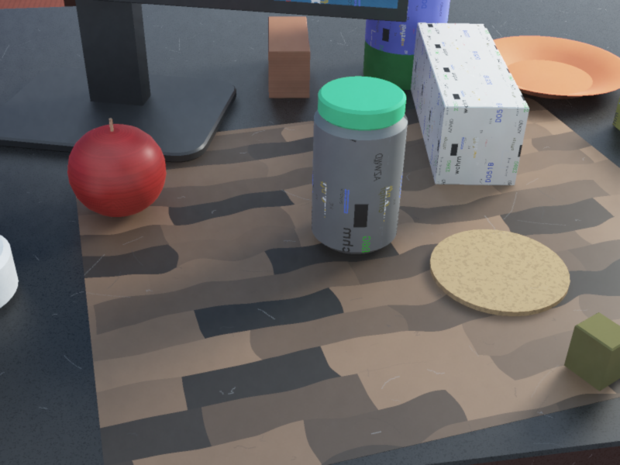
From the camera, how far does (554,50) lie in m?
0.930

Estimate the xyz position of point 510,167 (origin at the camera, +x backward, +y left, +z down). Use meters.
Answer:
(-0.680, -0.173, -0.057)

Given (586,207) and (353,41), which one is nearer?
(586,207)

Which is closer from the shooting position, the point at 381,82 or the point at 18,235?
the point at 381,82

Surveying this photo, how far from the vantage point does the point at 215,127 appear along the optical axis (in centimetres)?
75.5

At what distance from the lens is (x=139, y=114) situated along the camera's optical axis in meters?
0.772

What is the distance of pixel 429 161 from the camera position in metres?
0.721

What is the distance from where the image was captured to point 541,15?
1.070m

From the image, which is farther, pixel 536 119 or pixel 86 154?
pixel 536 119

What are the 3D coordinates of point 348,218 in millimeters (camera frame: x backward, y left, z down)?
(-576, -28, -11)

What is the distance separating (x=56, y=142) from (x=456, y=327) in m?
0.409

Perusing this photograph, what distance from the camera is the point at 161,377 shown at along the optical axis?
1.606 ft

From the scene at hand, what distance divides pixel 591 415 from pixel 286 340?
0.194m

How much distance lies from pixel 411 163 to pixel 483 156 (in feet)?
0.235

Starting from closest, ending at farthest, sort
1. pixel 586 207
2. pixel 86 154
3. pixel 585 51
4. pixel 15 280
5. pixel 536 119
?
pixel 15 280 < pixel 86 154 < pixel 586 207 < pixel 536 119 < pixel 585 51

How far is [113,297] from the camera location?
55.2 centimetres

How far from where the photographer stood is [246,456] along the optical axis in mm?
440

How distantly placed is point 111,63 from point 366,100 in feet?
1.079

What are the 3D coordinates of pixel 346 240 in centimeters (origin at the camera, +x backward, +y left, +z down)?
(-58.8, -2.7, 0.6)

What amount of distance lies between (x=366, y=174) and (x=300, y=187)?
0.136m

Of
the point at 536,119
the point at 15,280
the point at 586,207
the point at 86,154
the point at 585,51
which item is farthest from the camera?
the point at 585,51

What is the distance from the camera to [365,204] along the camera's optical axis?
1.868 ft

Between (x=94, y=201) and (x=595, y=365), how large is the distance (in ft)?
1.236
